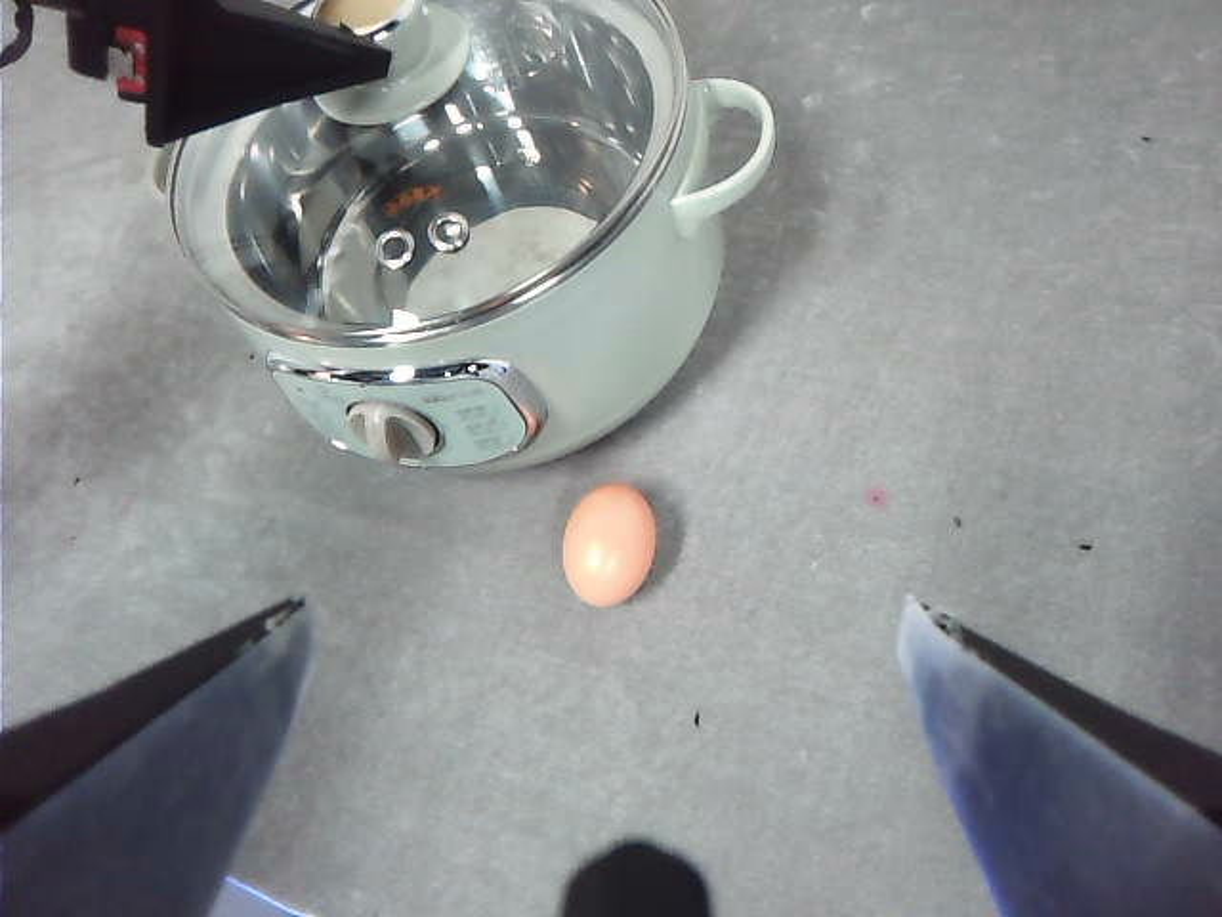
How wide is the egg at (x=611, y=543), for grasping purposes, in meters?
0.044m
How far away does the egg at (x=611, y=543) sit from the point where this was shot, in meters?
0.383m
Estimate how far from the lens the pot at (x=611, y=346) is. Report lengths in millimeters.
376mm
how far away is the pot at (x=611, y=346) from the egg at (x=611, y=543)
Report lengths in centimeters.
8.7cm
